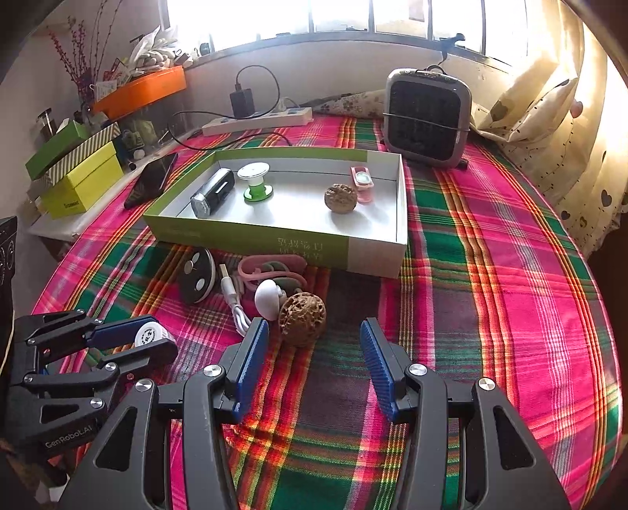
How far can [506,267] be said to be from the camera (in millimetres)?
166

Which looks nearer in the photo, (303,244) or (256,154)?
(303,244)

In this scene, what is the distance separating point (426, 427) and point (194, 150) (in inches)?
20.95

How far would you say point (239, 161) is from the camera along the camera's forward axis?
0.962 feet

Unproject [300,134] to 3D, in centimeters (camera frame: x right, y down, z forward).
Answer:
(-2.1, -23.2, 39.3)

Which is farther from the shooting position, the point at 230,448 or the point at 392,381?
the point at 230,448

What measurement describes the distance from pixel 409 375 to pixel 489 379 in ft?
0.106

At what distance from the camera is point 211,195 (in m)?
0.230

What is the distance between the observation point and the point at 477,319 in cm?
14.0

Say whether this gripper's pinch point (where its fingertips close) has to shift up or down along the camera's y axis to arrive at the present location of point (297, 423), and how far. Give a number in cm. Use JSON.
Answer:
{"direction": "down", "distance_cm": 5.1}

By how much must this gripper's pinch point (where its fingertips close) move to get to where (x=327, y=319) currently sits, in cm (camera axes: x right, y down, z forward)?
(0.9, 0.0, 2.5)

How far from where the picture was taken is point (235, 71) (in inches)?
18.22

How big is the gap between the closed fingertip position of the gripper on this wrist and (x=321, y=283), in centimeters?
5.0

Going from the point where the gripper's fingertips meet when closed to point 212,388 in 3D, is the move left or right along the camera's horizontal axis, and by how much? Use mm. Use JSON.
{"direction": "left", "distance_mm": 35}

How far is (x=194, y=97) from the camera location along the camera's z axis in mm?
519

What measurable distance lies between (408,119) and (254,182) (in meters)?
0.213

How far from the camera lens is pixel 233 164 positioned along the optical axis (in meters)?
0.298

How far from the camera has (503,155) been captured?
1.164 ft

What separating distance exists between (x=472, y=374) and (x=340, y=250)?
12.3cm

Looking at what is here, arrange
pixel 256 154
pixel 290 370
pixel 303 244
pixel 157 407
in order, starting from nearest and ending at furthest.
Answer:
pixel 157 407, pixel 290 370, pixel 303 244, pixel 256 154

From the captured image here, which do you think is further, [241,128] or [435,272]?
[241,128]

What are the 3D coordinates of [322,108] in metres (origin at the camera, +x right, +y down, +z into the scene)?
(0.025, -0.365, 0.486)

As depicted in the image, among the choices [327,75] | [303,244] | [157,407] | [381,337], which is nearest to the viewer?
[157,407]

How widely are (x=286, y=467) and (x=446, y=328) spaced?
0.131 meters

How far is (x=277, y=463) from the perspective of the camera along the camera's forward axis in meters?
0.094

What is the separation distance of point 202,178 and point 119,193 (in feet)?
0.824

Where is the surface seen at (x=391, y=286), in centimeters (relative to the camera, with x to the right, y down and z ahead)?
(5.7, 1.7, 16.7)
